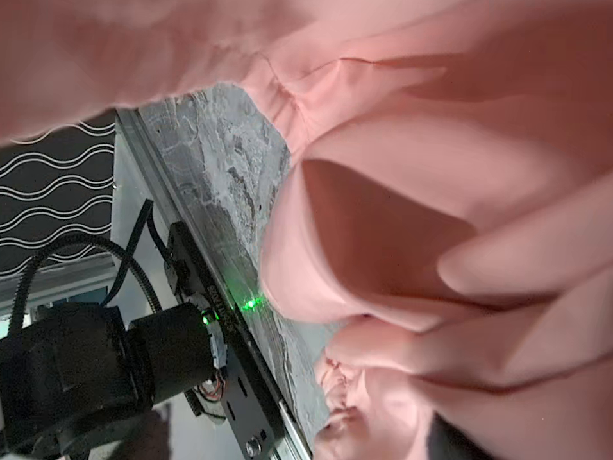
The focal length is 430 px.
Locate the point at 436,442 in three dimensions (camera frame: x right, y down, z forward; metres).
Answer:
(0.027, 0.041, 0.094)

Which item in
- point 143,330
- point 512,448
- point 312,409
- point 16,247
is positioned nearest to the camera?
point 512,448

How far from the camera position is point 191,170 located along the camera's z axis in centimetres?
37.4

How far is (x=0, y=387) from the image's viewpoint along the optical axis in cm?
27.3

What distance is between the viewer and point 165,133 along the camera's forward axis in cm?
40.8

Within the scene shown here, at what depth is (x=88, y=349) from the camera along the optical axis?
0.958 feet

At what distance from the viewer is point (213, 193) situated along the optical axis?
34.6 cm

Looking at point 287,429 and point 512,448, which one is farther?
point 287,429

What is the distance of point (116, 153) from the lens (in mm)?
549

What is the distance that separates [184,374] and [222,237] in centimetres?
10.0

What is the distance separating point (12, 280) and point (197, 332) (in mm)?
409

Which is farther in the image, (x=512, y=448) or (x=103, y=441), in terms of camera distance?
(x=103, y=441)

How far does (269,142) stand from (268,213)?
0.045 m

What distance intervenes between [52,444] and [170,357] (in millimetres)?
86

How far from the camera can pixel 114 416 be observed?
11.47 inches

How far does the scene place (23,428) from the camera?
0.265m

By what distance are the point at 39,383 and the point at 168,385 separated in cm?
8.6

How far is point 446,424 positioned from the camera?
9.0 centimetres

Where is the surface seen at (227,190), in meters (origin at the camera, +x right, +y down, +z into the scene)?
(-0.061, -0.029, 0.325)

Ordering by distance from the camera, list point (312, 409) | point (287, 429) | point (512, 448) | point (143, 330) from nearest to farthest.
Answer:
point (512, 448) → point (312, 409) → point (287, 429) → point (143, 330)

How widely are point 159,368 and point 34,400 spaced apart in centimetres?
8.0

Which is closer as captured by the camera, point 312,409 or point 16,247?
point 312,409

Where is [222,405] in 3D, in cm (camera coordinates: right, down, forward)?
(-7.3, 13.8, 37.8)
